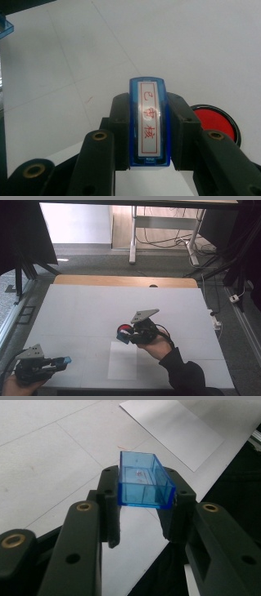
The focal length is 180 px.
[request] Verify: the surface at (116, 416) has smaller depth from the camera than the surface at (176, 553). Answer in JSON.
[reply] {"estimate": false}
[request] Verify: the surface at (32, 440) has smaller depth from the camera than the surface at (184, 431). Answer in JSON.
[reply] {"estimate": true}
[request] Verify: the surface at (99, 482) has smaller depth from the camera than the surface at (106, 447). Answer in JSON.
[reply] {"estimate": true}
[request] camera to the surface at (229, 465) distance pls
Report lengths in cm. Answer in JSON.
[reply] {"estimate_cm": 29}
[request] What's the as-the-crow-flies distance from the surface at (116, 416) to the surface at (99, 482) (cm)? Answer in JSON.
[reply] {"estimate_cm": 19}
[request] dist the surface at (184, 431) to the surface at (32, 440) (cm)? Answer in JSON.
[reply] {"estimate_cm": 21}
